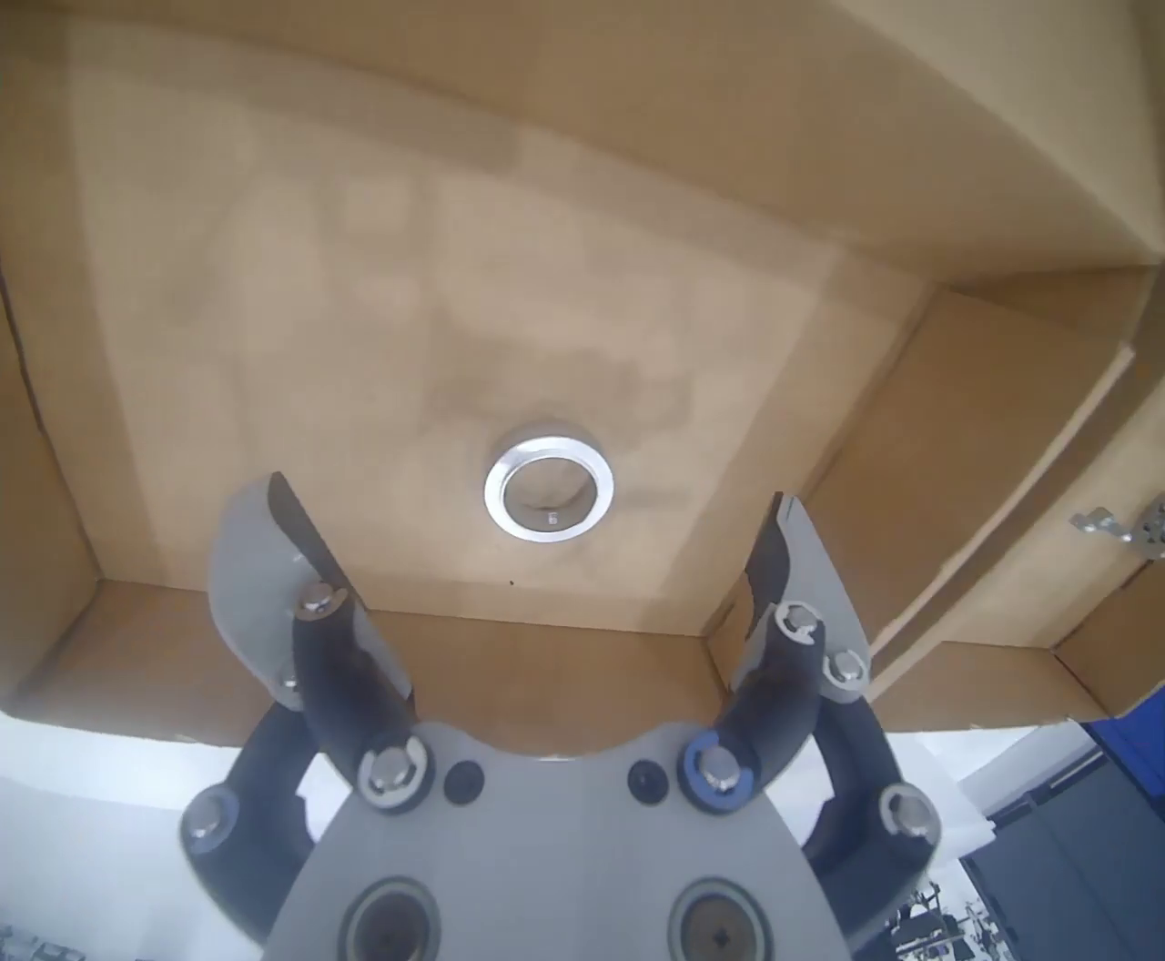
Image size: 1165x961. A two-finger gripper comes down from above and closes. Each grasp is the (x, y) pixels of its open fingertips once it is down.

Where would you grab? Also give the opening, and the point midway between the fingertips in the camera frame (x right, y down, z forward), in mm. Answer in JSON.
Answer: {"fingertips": [[459, 494], [634, 466]], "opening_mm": 71, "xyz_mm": [-7, 0, 174]}

